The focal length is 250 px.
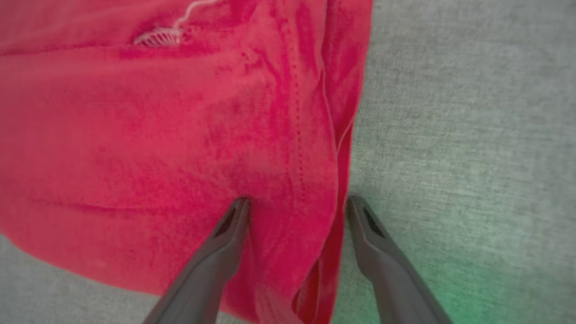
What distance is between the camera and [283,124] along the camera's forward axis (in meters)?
0.095

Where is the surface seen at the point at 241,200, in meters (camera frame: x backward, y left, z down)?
(-0.096, 0.018, 0.015)

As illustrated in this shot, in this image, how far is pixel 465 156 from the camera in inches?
3.15

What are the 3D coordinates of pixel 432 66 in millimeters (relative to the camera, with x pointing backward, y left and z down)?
(-87, -51, -34)

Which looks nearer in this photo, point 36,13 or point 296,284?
point 296,284

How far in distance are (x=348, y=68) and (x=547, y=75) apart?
66 mm

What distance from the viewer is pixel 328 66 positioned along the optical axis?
96mm

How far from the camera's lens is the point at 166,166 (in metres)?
0.106

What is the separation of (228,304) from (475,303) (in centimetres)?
8.9

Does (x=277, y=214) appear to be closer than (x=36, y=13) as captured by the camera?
Yes

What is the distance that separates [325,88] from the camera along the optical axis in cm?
9.5

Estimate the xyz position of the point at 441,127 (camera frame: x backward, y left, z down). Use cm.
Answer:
(-8.3, -5.2, -1.2)

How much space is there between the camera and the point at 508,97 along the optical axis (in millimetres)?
80

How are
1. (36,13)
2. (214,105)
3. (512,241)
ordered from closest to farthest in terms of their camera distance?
(512,241) < (214,105) < (36,13)

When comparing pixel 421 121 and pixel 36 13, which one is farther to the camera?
pixel 36 13

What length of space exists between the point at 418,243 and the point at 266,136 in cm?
6.6

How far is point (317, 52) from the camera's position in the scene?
0.094 m

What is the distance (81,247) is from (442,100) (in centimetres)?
16.8

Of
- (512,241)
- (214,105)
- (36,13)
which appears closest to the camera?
(512,241)

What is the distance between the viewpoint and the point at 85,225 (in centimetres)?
11.5

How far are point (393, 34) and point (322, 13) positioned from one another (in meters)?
0.027

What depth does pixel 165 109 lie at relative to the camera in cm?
11.0

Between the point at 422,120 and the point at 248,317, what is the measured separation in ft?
0.323
